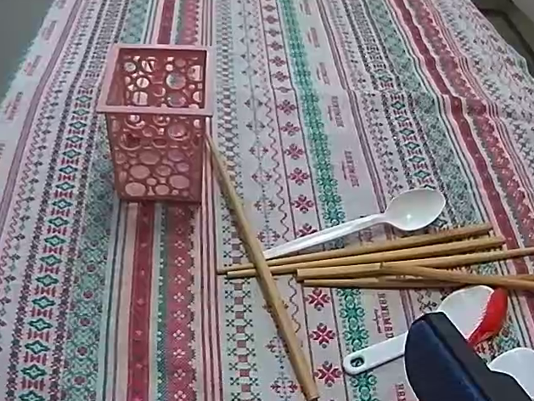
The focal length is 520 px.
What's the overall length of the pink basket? Approximately 12.1 cm
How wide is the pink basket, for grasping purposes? Approximately 6.8 cm
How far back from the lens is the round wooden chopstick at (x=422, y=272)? Approximately 36.1 cm
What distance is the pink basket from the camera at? Approximately 34.2 cm
